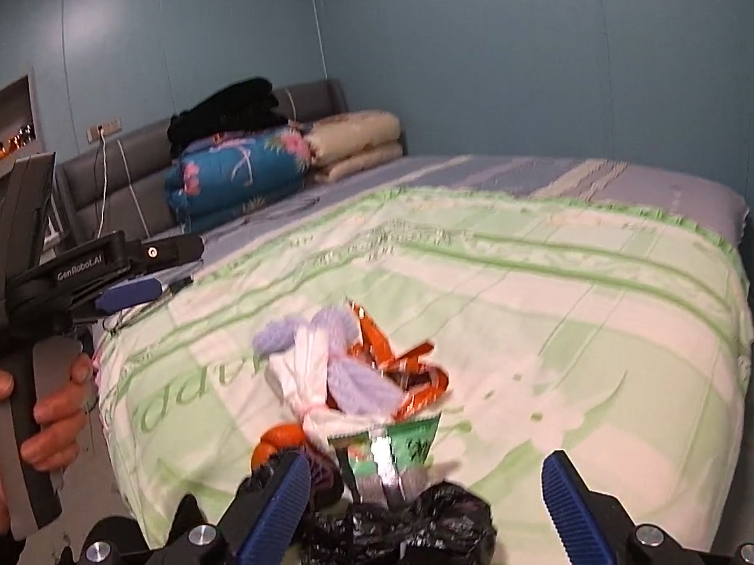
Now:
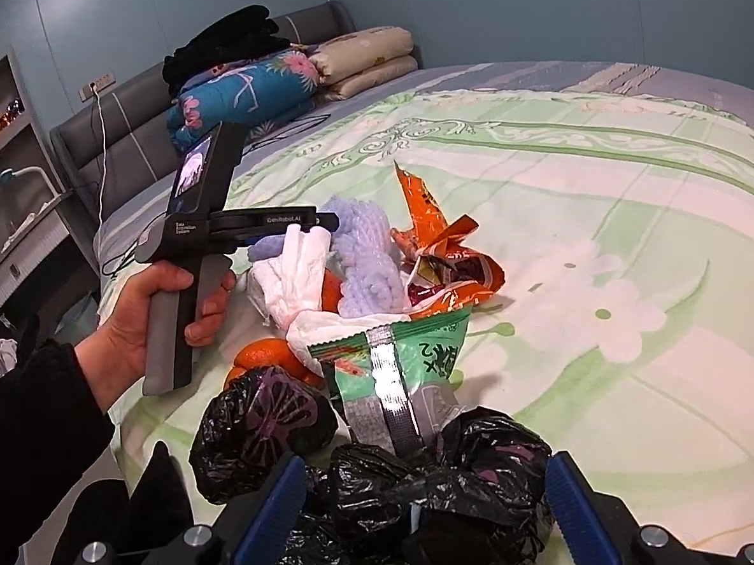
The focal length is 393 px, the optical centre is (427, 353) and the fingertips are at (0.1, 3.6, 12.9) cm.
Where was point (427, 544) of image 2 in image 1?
[412, 563]
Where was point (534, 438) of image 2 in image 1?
[479, 498]
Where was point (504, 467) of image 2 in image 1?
[460, 517]
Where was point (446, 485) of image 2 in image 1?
[423, 530]
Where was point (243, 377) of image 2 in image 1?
[272, 453]
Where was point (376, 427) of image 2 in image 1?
[377, 495]
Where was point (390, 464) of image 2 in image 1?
[386, 516]
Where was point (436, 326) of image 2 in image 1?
[416, 426]
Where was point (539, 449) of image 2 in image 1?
[482, 505]
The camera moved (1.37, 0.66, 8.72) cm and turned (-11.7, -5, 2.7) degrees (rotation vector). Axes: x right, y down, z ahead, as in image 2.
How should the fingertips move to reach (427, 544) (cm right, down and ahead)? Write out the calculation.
Match in image 1: (412, 563)
Lens distortion: too large to triangulate
Depth by eye ≈ 10.9 cm
Right of the camera ≈ 0.0 cm
Down from the camera ≈ 5.8 cm
From the fingertips = (right, down, depth) − fingertips = (0.0, 5.8, 10.9) − (0.1, 3.6, 12.9) = (-0.1, 2.2, -2.0) cm
Would closing now pinch that exact spot? maybe
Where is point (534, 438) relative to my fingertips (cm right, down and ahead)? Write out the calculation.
Match in image 1: (479, 498)
Lens distortion: too large to triangulate
Depth by eye ≈ 12.5 cm
Right of the camera ≈ 3.6 cm
Down from the camera ≈ 2.8 cm
From the fingertips = (right, down, depth) − fingertips = (3.6, 2.8, 12.5) − (0.1, 3.6, 12.9) = (3.5, -0.8, -0.4) cm
Would closing now pinch that exact spot? maybe
